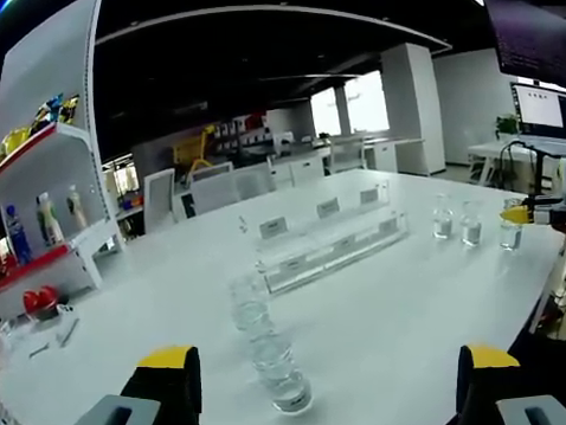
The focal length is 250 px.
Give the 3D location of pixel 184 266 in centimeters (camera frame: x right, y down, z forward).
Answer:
(-27.1, 14.0, 63.1)

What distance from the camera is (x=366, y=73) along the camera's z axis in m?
4.892

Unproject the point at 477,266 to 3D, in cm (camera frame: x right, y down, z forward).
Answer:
(33.5, 9.2, 33.2)

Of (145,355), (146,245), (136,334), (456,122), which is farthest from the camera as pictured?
(456,122)

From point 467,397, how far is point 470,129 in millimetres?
5516

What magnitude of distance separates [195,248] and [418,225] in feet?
2.118

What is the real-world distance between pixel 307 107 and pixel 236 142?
6.404 ft

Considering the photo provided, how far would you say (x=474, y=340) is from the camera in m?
0.205

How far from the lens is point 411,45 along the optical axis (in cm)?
340.2

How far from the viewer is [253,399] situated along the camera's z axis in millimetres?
225

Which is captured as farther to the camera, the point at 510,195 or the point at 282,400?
the point at 510,195

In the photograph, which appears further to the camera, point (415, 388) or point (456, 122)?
point (456, 122)

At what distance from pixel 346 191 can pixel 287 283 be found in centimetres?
66.7

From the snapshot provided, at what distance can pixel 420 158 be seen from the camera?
12.611 feet

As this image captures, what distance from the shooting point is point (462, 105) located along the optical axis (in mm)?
3806

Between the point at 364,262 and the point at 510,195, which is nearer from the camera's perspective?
the point at 364,262

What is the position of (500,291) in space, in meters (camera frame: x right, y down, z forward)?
(0.321, 0.117, 0.256)

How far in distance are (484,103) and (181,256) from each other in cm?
536.2

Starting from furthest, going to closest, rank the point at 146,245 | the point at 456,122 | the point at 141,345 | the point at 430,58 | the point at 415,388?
the point at 456,122, the point at 430,58, the point at 146,245, the point at 141,345, the point at 415,388

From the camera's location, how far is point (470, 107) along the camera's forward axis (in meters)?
3.644

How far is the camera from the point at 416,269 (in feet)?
1.266

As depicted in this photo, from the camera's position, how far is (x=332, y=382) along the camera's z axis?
0.226m

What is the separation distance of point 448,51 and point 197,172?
17.384ft
